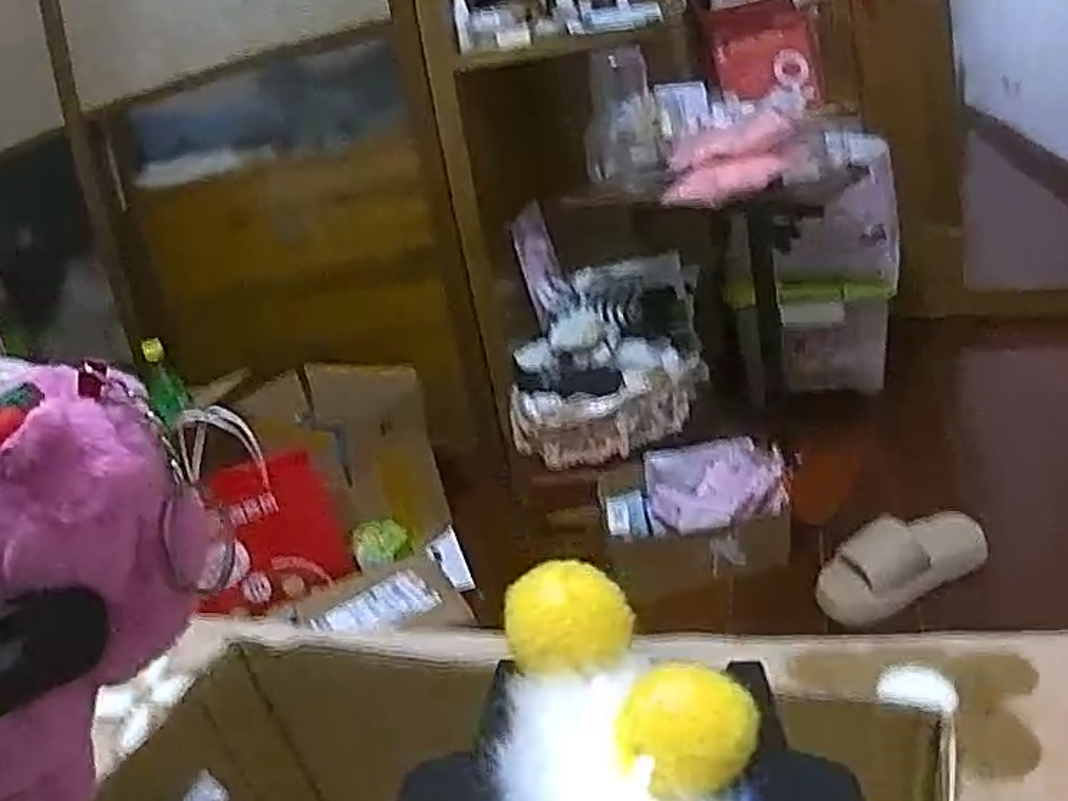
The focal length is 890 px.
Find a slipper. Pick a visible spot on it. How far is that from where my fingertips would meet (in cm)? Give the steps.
Where the fingertips would meet: at (634, 706), depth ≈ 12.9 cm
Slipper: at (895, 566), depth ≈ 103.9 cm
Forward = object depth - fingertip depth = 103.9 - 12.9 = 91.0 cm
Right of the fingertips ≈ 32.5 cm
Down from the fingertips ≈ 8.9 cm
Straight-line distance = √(forward² + right² + down²) = √(91.0² + 32.5² + 8.9²) = 97.0 cm
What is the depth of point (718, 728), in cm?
9.3
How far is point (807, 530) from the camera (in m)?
1.252
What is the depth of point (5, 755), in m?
0.135
